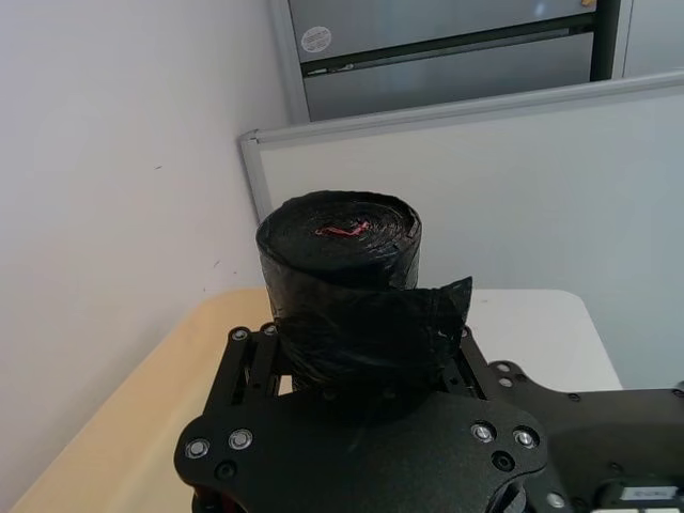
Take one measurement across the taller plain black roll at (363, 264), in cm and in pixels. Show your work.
True size ≈ 6.0 cm
Endpoints: (363, 192), (365, 380)
Size in pixels = sqrt((365 - 363)^2 + (380 - 192)^2) = 188 px
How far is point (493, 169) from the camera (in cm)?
71.2
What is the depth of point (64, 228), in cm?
39.3
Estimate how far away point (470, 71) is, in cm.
95.5
